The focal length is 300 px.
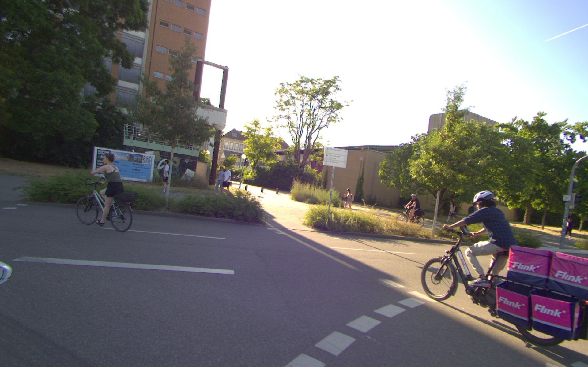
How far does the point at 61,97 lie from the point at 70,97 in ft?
1.58

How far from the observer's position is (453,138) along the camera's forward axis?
1354cm

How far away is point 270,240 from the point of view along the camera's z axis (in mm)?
8776

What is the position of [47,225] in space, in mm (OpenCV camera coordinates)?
(-5718, 755, 6960)

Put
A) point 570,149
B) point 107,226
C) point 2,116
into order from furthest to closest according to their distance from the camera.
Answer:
point 570,149, point 2,116, point 107,226

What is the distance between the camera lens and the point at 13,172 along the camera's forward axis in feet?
52.8

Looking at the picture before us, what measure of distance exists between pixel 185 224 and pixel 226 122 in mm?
20574

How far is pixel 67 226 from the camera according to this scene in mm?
7150

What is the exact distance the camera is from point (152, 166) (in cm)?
1930

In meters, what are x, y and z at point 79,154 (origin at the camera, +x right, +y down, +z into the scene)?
(-17.20, -2.88, 24.08)

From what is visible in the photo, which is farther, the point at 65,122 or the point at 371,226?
the point at 65,122

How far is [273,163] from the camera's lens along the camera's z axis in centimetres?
4778

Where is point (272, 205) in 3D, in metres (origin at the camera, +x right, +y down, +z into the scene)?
(-1.39, 0.79, 18.32)

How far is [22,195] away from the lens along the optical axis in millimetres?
10879

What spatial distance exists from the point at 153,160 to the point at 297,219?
10935 mm

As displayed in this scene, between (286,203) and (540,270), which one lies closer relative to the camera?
(540,270)

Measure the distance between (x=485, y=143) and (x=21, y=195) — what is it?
85.1 ft

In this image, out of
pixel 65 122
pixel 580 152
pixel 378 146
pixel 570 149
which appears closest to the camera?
pixel 65 122

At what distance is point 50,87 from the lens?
58.5 feet

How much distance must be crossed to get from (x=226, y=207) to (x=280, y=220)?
2851 millimetres

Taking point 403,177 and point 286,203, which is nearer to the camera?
point 286,203

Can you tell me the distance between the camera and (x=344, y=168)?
12.8 m

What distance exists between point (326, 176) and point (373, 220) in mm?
26171
